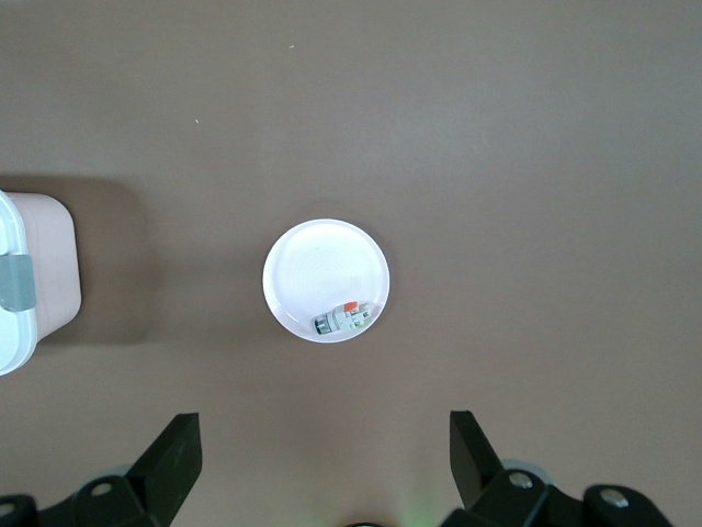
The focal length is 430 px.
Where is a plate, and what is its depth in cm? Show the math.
Position in the image: (325, 264)
Edges: (262, 280), (388, 280)
Span in pixels = 388 − 262 = 126 px
True span ≈ 18.4 cm
Depth = focal length × true span / span in pixels = 430 × 18.4 / 126 = 62.8 cm
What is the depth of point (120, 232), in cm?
62.5
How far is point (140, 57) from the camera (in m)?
0.581
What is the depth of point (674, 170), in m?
0.601
